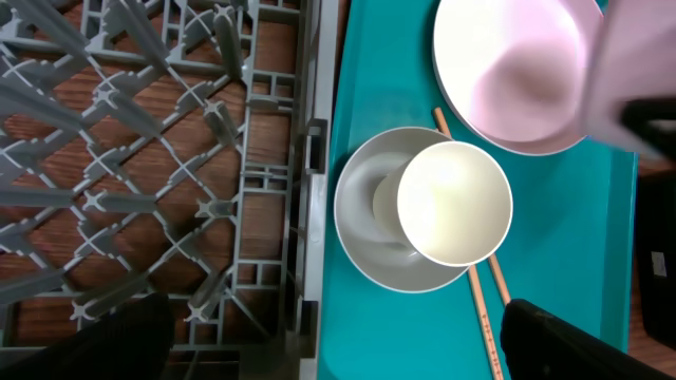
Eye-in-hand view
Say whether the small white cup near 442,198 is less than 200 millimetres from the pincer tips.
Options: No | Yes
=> Yes
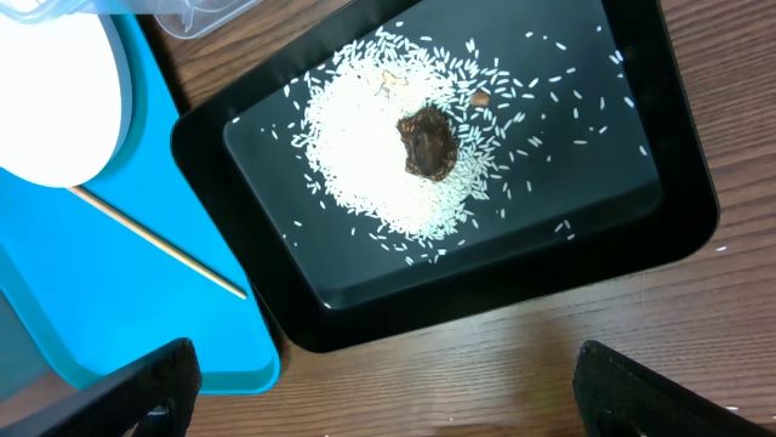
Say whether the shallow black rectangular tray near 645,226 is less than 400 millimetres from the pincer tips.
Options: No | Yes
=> Yes
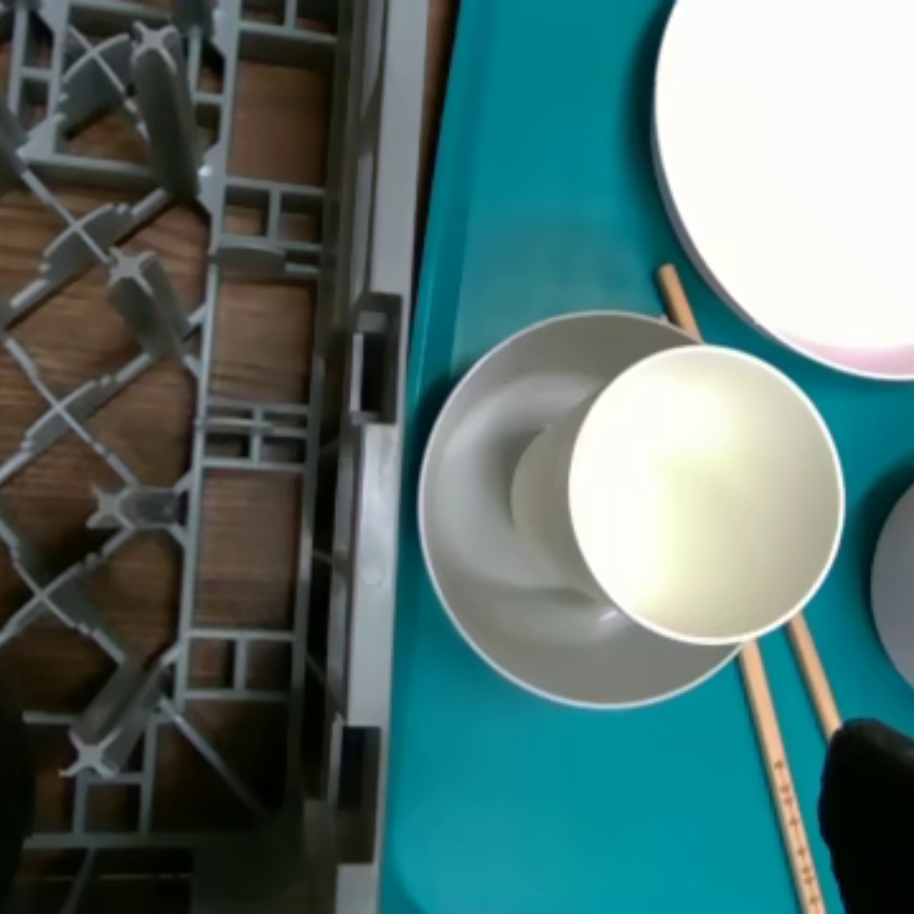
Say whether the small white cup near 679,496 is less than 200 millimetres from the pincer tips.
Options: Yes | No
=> Yes
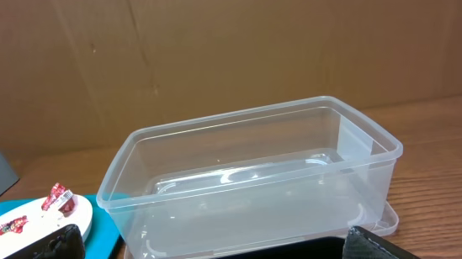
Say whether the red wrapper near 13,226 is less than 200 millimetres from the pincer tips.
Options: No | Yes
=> No
